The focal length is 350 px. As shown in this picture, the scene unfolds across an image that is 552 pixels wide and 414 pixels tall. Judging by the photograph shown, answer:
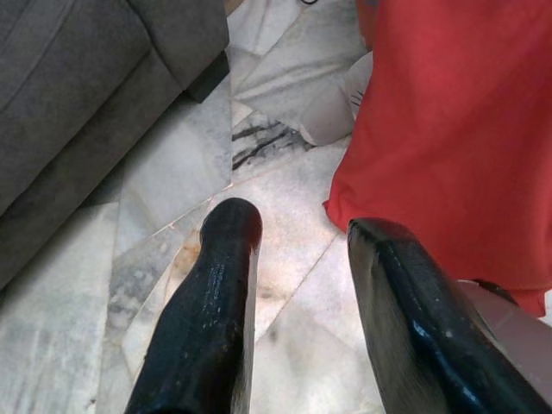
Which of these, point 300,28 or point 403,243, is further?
point 300,28

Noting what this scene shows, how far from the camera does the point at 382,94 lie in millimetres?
420

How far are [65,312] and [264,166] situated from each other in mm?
530

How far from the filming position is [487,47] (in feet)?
1.01

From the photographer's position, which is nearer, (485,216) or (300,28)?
(485,216)

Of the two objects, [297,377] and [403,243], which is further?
[297,377]

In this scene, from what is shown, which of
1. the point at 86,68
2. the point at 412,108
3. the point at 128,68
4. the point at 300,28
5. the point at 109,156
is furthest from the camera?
the point at 300,28

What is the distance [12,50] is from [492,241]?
0.71m

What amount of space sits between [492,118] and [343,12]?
0.67 meters

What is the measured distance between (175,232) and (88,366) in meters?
0.31

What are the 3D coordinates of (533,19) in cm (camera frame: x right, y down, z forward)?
(19.9, -14.6, 27.5)

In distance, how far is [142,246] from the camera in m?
0.76

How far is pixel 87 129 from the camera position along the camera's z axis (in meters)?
0.66

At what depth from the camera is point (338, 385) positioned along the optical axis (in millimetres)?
578

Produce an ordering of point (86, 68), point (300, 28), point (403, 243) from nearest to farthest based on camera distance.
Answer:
point (403, 243) < point (86, 68) < point (300, 28)

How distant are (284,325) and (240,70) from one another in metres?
0.62

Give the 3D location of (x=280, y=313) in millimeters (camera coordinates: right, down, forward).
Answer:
(1, 196, 641)

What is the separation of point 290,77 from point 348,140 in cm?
23.5

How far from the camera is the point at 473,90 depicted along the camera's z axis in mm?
336

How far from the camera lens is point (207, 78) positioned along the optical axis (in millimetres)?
830

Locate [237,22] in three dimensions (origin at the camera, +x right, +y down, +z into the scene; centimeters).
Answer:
(-11.5, -49.6, 94.7)

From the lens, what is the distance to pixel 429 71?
35.7 cm

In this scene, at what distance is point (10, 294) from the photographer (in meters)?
0.80
